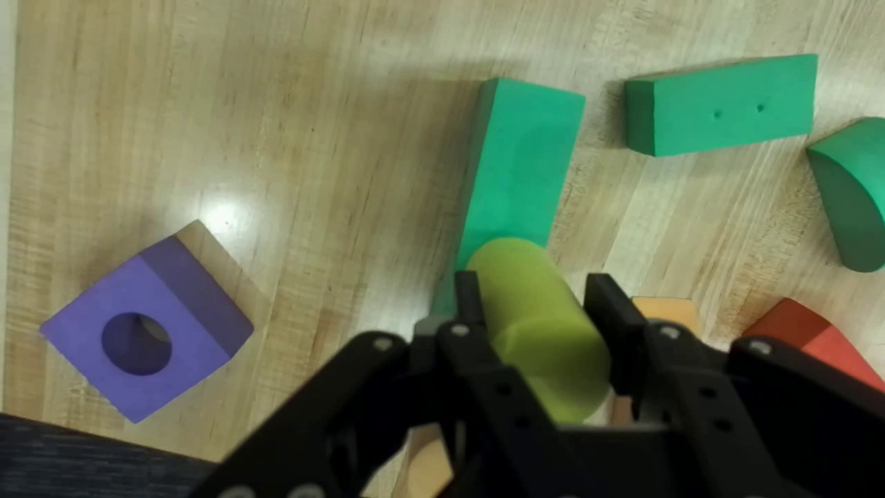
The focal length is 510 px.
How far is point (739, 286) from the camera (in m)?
0.307
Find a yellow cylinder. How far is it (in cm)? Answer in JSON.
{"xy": [539, 345], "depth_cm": 14.4}
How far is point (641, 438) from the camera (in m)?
0.092
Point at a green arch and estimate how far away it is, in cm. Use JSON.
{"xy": [523, 166], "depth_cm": 21.0}
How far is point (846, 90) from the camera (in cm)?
27.4
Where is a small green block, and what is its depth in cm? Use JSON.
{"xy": [727, 103], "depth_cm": 24.0}
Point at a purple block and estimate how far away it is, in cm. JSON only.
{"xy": [187, 325], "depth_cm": 27.1}
